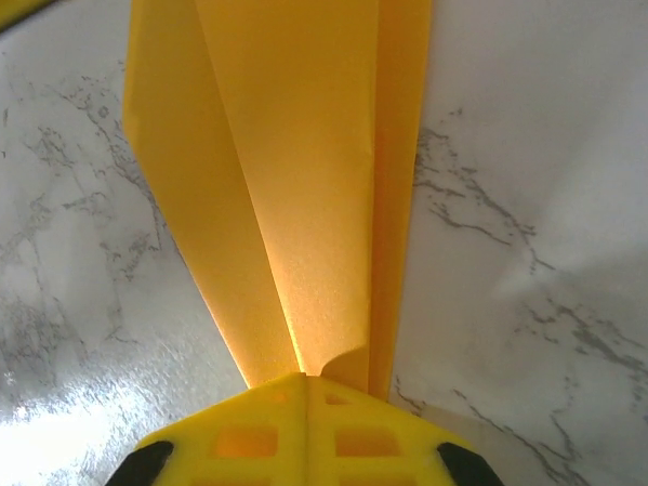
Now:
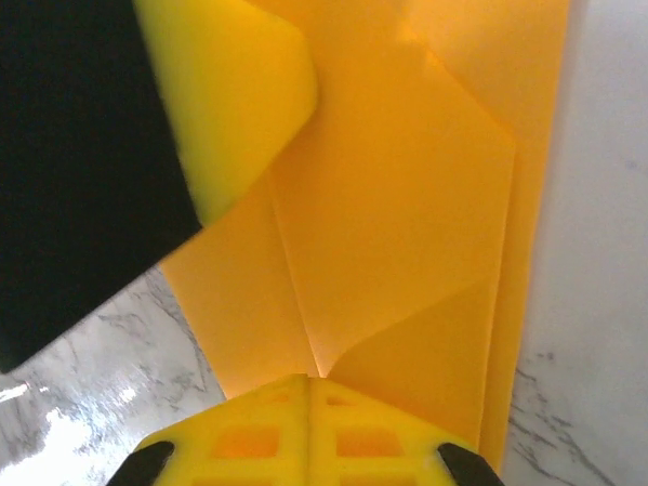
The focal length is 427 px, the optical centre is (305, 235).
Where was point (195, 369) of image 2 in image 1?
[151, 229]
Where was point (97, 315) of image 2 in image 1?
[63, 205]
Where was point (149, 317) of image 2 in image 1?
[112, 190]
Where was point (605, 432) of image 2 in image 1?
[505, 165]
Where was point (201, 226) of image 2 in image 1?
moved
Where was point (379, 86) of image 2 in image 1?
out of view
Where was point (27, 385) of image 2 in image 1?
out of view
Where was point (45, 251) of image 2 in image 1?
out of view
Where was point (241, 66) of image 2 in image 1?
out of view
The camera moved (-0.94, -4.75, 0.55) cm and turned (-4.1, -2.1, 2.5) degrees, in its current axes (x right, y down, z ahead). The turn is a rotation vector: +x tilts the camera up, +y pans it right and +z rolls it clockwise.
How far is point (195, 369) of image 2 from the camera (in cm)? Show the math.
In image 1: (151, 229)
Lens distortion: small
Without the rotation = (151, 229) rotated by (4.1, 2.1, -2.5) degrees = (167, 205)
Parallax in y = 205 - 369 = -164 px
Pixels from centre = 205 - 235 = -30 px
Depth = (focal length * move down - pixels from centre * move ahead) / parallax = (427 * (-4.75) - (-30) * 0.55) / (-164) = (-2028.25 - (-16.5)) / (-164) = -2011.75 / (-164) = 12.3 cm
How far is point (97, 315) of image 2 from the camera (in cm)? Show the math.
In image 1: (63, 205)
Lens distortion: small
Without the rotation = (63, 205) rotated by (4.1, 2.1, -2.5) degrees = (80, 185)
Parallax in y = 185 - 315 = -130 px
Pixels from centre = 185 - 235 = -50 px
Depth = (focal length * move down - pixels from centre * move ahead) / parallax = (427 * (-4.75) - (-50) * 0.55) / (-130) = (-2028.25 - (-27.5)) / (-130) = -2000.75 / (-130) = 15.4 cm
